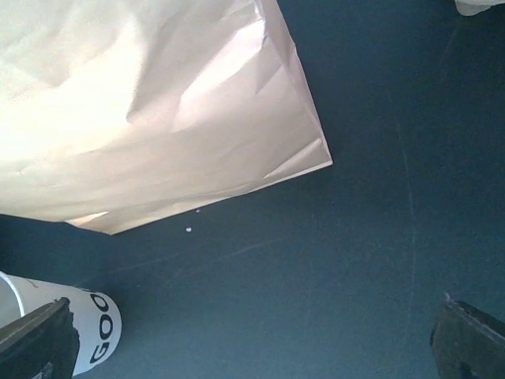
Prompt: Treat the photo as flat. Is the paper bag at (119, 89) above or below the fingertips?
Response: Above.

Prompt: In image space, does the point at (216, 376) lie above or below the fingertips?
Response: Below.

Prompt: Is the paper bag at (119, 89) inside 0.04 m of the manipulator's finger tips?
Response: No.

